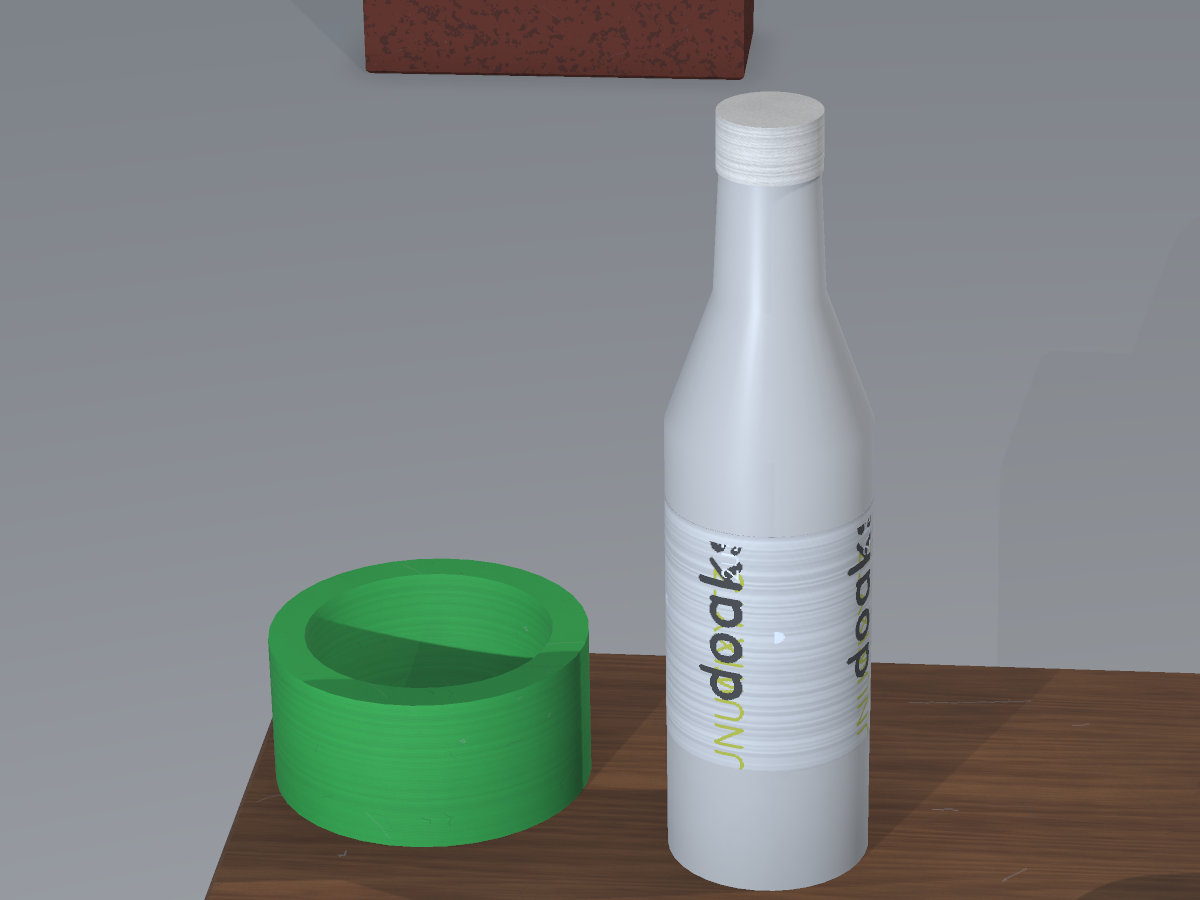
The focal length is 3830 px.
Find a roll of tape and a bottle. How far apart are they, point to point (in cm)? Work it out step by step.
Roll of tape: at (431, 737), depth: about 113.1 cm
Bottle: at (768, 533), depth: about 107.2 cm
Gap in the image plane: about 11.5 cm
Depth gap = 113.1 - 107.2 = 5.9 cm
Distance = sqrt(gap in the image plane^2 + depth gap^2) = sqrt(11.5^2 + 5.9^2) = 12.9 cm
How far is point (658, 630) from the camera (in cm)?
277.8
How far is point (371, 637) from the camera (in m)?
1.208
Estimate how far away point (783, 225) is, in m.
1.050
